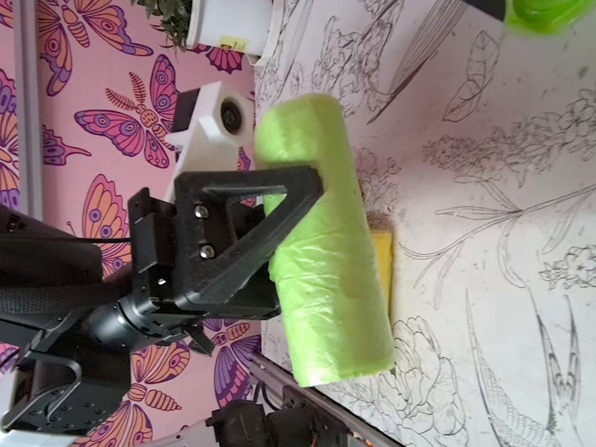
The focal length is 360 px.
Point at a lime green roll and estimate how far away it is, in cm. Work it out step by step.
Position in the image: (324, 273)
Edge pixels: (291, 101), (345, 378)
Span in pixels = √((345 − 291)² + (378 − 101)²) = 282 px
Real span ≈ 12.8 cm
Distance from the camera = focal length × real span / span in pixels = 360 × 12.8 / 282 = 16.3 cm
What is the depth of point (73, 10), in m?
0.658
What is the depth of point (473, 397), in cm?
30.2
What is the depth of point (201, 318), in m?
0.213
